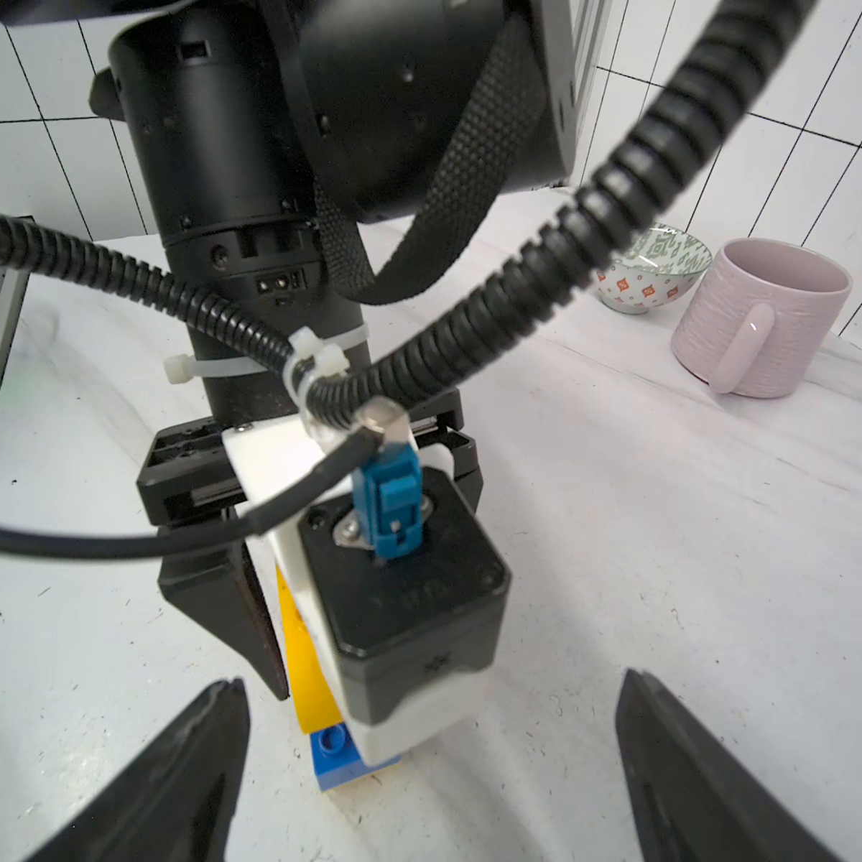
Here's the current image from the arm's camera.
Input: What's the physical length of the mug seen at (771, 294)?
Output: 5.4 inches
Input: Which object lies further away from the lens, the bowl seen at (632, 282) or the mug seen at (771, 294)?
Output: the bowl
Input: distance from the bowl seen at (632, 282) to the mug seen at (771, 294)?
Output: 4.3 inches
